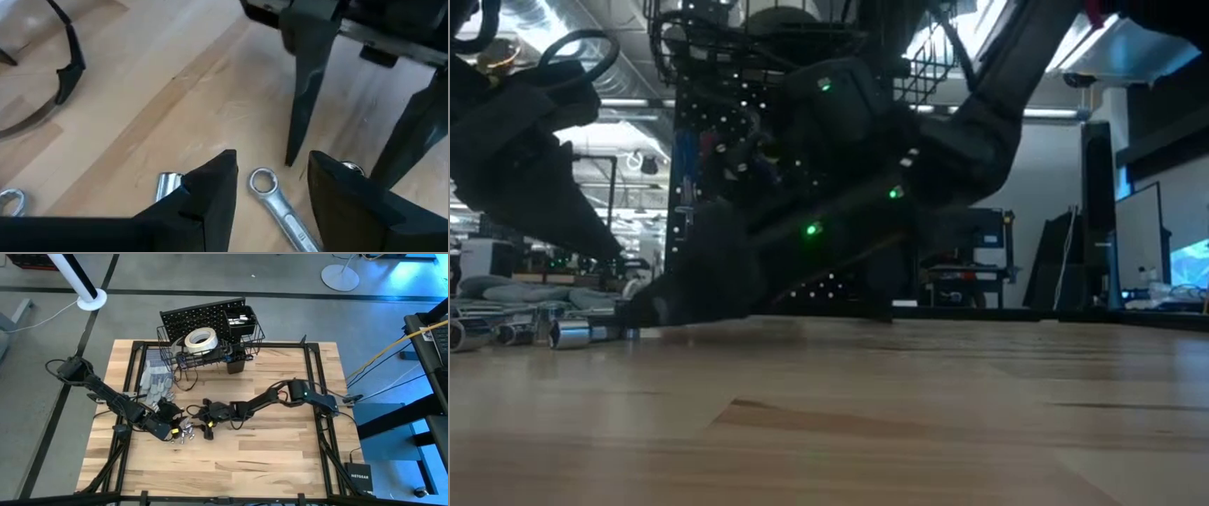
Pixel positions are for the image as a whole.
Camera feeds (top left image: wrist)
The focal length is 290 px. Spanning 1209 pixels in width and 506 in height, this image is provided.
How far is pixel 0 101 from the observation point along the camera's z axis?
182 mm

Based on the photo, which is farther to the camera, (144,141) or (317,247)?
(144,141)

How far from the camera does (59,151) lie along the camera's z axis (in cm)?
16.7

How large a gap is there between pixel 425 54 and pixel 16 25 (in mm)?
268

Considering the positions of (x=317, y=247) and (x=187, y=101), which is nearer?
(x=317, y=247)

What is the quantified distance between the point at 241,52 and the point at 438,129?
0.128 meters

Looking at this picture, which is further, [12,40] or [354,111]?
[12,40]

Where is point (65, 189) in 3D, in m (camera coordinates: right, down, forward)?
(-0.083, 0.033, 0.157)

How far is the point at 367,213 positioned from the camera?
6.3cm

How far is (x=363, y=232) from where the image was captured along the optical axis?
0.213 feet

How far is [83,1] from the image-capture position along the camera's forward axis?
23.0cm

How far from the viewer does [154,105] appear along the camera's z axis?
0.183 metres

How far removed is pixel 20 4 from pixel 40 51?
0.057 m

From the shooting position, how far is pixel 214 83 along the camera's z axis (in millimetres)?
191

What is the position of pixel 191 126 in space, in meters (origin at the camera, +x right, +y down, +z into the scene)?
(-0.019, 0.000, 0.176)

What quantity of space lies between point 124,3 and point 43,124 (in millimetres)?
114

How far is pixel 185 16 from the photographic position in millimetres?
222
